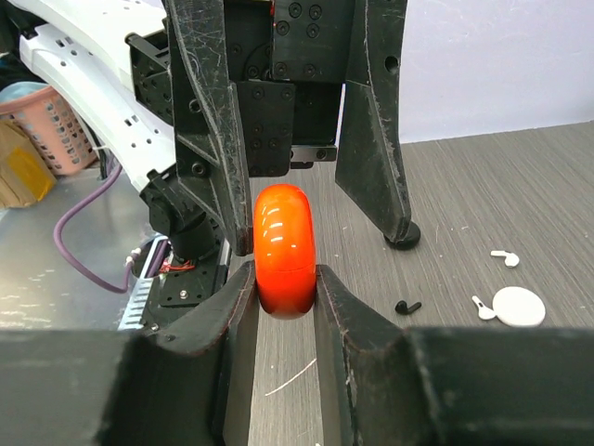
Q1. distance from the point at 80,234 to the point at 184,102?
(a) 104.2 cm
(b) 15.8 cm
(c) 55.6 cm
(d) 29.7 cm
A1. (c)

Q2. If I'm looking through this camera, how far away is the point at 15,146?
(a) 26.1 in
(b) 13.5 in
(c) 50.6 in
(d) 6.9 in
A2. (a)

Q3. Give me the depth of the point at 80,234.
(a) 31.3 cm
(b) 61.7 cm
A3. (b)

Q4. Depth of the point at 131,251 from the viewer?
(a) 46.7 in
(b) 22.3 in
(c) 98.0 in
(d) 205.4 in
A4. (b)

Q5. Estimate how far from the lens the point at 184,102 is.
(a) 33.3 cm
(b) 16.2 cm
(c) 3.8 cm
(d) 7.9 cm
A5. (b)

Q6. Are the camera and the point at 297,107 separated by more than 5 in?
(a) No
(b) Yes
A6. (b)

